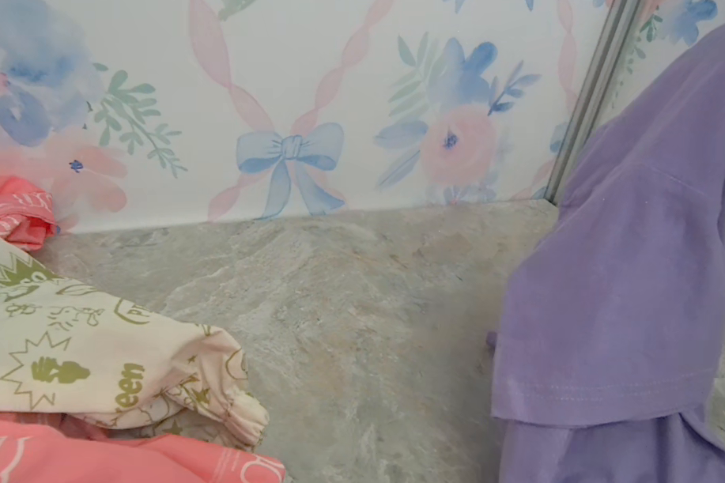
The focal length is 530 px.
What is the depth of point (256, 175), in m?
0.65
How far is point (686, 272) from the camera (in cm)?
32.0
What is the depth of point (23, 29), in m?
0.48
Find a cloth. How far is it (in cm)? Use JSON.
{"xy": [614, 314], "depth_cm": 31.6}
